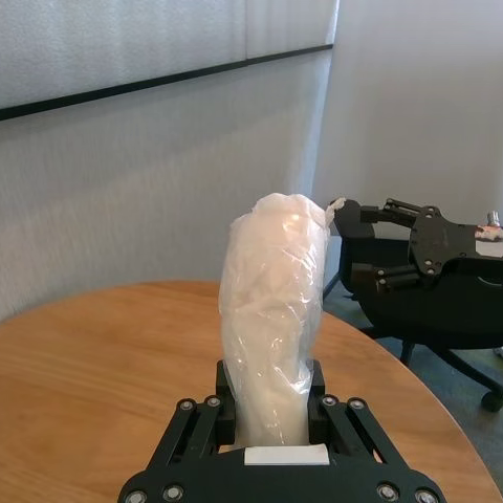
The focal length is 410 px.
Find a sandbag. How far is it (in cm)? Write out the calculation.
Pixel: (271, 315)
Edge pixels: (220, 314), (319, 325)
Apparent size = sqrt((319 - 220)^2 + (325 - 314)^2) = 100 px
True size: about 3.9 cm
Distance from the camera = focal length * true size / apparent size = 410 * 3.9 / 100 = 16.0 cm
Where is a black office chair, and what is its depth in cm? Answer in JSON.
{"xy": [458, 308], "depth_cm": 93.8}
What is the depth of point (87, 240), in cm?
60.5
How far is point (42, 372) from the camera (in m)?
0.45
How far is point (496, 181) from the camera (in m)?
1.08
